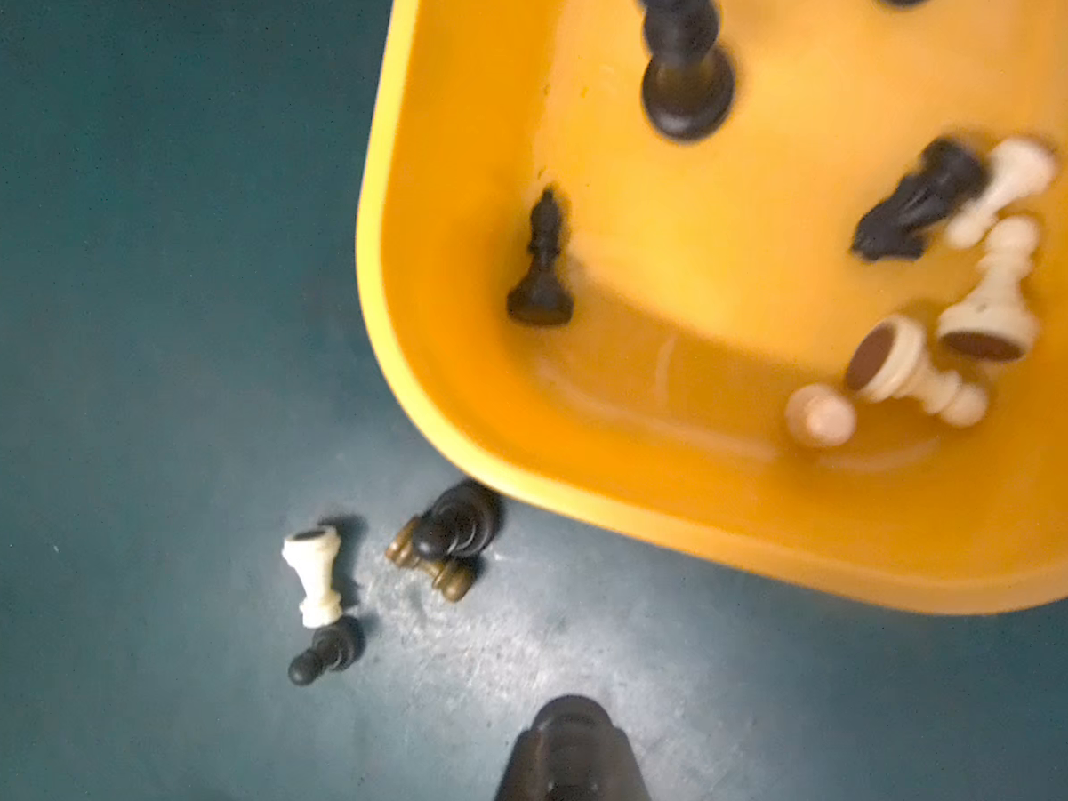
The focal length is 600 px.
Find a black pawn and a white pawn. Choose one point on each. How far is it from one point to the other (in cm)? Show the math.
Black pawn: pixel (687, 77), depth ≈ 15.0 cm
White pawn: pixel (1025, 166), depth ≈ 14.8 cm
Gap across the image ≈ 8.6 cm
Depth gap = 15.0 - 14.8 = 0.2 cm
Distance = sqrt(gap across the image^2 + depth gap^2) = sqrt(8.6^2 + 0.2^2) = 8.6 cm
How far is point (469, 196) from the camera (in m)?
0.153
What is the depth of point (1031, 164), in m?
0.148
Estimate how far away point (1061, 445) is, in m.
0.128
